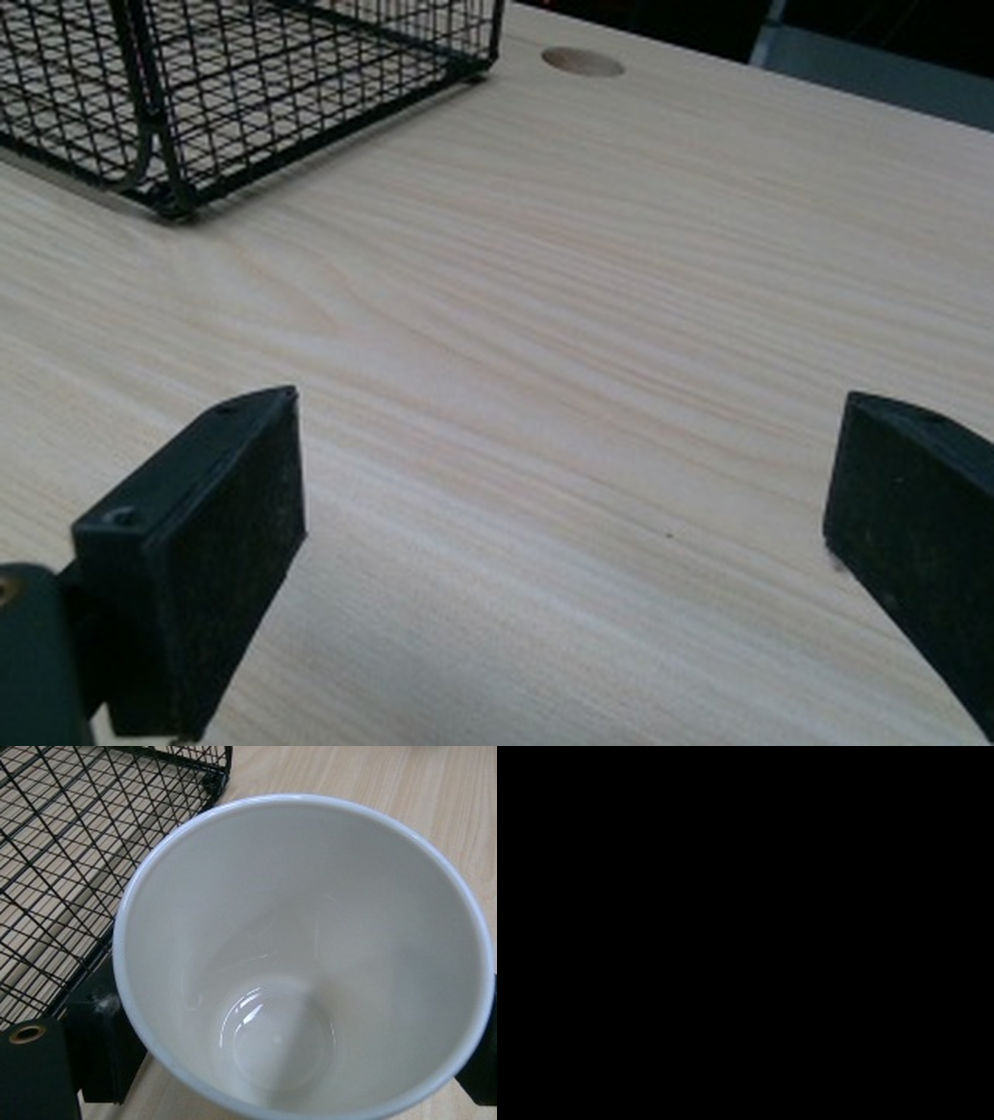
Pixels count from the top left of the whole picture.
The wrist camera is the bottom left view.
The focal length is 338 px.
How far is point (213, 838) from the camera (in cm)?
7.2
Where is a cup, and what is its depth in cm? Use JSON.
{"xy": [297, 957], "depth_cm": 11.5}
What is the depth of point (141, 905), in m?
0.061
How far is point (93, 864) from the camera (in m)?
0.206
